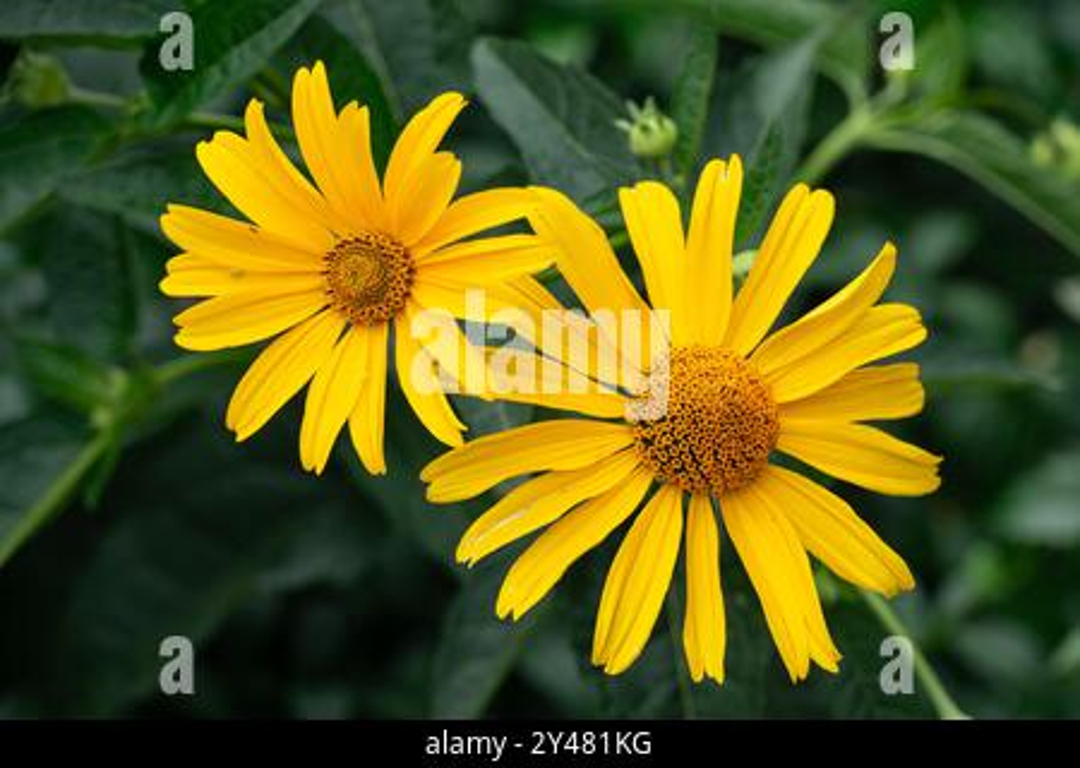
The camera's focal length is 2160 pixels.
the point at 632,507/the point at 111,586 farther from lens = the point at 111,586
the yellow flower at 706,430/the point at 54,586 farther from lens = the point at 54,586
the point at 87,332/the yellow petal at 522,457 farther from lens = the point at 87,332
